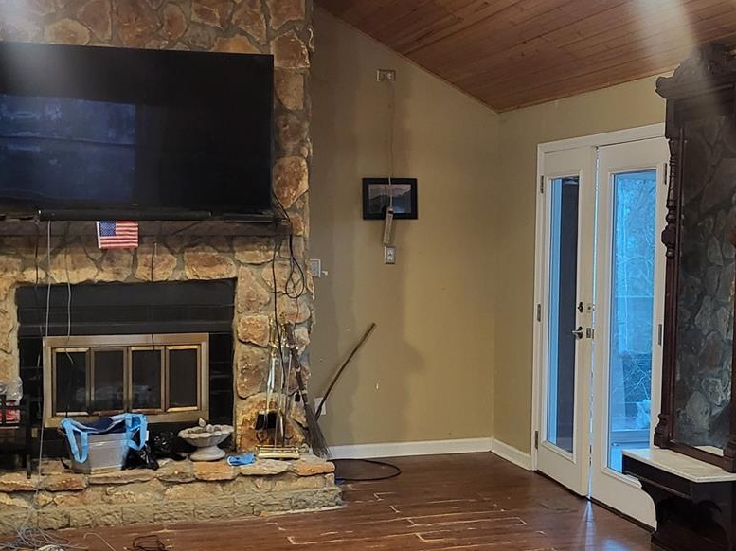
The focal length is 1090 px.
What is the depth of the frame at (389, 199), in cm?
739.1
